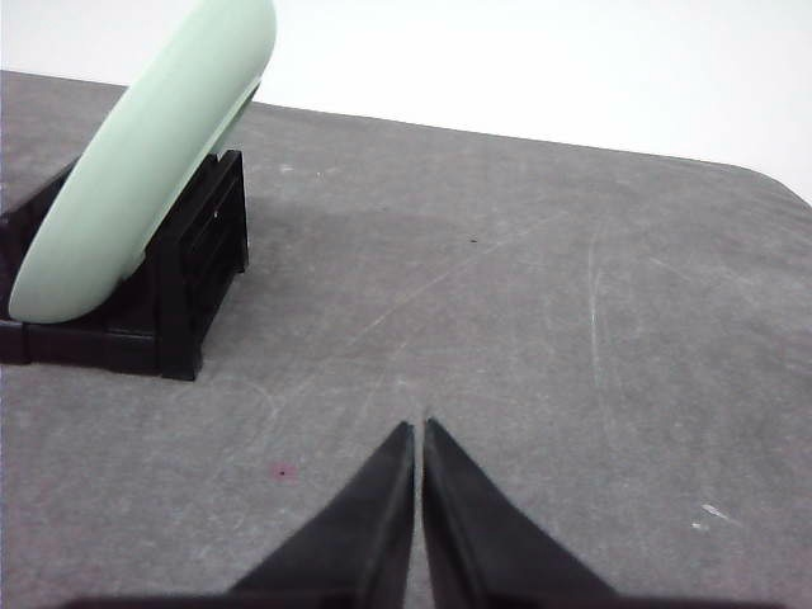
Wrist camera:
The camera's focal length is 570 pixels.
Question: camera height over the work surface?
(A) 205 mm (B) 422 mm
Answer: (A)

